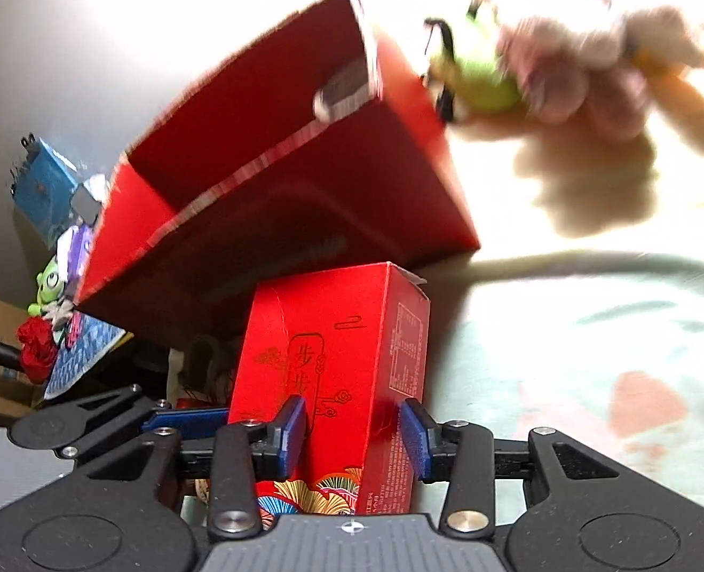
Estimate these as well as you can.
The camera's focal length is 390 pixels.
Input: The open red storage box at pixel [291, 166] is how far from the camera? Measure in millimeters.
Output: 176
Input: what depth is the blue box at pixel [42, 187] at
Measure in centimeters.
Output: 74.4
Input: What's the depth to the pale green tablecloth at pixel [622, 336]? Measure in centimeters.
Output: 17.4
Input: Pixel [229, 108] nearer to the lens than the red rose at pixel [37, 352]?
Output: yes
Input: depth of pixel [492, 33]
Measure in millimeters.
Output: 236
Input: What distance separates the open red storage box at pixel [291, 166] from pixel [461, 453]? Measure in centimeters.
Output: 14.3
